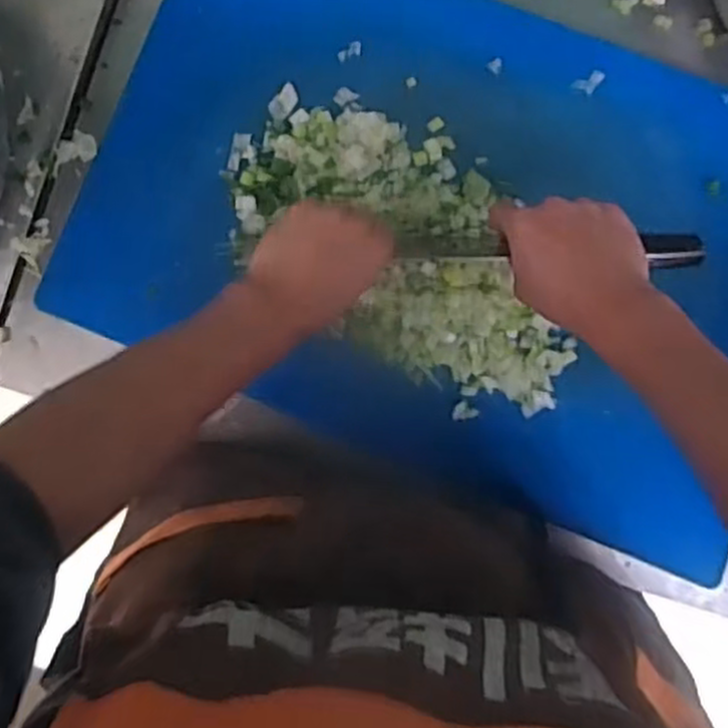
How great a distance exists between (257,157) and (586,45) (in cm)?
27.5

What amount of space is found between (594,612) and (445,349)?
192 mm

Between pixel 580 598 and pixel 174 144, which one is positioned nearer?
pixel 580 598

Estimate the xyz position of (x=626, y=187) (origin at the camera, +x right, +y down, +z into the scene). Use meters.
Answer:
(0.203, -0.143, 0.603)

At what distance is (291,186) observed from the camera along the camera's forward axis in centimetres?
57.0

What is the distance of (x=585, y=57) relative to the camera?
58.4 cm

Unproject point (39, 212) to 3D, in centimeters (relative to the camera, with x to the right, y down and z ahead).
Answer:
(-26.0, -12.4, 58.7)

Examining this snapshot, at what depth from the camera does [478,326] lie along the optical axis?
589mm

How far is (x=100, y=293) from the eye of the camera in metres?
0.576

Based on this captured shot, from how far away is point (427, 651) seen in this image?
0.299m

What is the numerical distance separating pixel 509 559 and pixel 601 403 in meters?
0.171

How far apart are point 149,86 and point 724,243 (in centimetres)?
45.5

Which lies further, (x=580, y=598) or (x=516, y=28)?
(x=516, y=28)

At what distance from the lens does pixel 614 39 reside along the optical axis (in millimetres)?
607

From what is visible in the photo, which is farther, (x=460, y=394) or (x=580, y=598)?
(x=460, y=394)

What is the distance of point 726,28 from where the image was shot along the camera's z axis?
0.589 metres

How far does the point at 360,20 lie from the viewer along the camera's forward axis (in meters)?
0.569

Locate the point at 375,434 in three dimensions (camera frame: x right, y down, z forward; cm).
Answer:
(0.6, 4.4, 60.6)

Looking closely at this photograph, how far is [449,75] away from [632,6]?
16.5 centimetres

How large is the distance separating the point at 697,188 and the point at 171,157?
40.5 cm

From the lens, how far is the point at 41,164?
578 mm
